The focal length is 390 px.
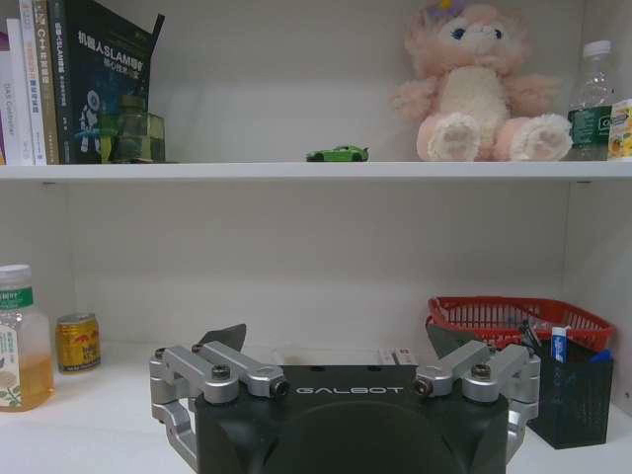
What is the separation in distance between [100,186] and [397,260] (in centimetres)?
60.0

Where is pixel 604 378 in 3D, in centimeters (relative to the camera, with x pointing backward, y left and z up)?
(-46.6, -34.6, -16.3)

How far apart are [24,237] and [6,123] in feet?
0.652

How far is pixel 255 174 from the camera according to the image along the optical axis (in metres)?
0.496

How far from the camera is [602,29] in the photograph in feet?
1.984

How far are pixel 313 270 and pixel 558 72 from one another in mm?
555

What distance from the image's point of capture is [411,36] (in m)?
0.617

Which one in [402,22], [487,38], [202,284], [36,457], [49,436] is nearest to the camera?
[36,457]

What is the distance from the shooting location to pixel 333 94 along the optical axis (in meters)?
0.704

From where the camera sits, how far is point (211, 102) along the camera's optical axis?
72.6 centimetres

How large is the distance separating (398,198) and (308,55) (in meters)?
0.307

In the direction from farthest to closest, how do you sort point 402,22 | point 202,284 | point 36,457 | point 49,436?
point 202,284 → point 402,22 → point 49,436 → point 36,457

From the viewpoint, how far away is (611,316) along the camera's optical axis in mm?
577

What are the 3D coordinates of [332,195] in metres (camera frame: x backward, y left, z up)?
(-0.728, -0.027, 0.091)

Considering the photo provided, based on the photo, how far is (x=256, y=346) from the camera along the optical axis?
0.779 m

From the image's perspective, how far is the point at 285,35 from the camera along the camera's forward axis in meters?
0.698

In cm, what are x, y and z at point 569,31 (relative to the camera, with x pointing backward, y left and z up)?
(-65.8, -43.0, 36.4)

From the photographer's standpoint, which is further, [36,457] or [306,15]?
[306,15]

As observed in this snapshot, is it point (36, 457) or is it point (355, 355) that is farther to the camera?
point (355, 355)

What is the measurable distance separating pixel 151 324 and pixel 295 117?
0.505 m

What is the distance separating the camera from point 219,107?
2.380ft

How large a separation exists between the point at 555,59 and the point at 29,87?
84.2 centimetres

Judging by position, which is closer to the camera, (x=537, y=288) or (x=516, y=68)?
(x=516, y=68)
